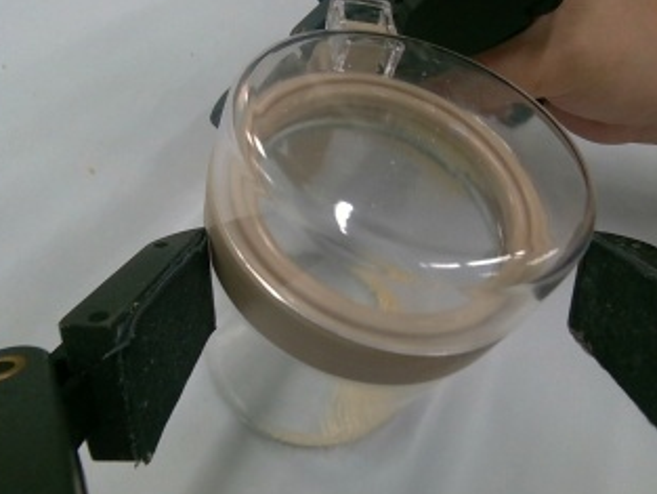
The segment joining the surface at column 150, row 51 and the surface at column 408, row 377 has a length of 23.3 centimeters.
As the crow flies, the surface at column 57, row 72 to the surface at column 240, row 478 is 20.3 centimeters.
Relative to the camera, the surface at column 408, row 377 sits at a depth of 8.7 centimeters.
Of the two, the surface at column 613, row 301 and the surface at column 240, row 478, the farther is the surface at column 240, row 478.
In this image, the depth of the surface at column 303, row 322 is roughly 8.1 centimeters.
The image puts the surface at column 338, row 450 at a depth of 15.6 centimeters.
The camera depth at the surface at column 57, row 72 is 22.2 centimeters.
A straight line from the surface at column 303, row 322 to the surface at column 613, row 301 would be 6.0 centimeters long.
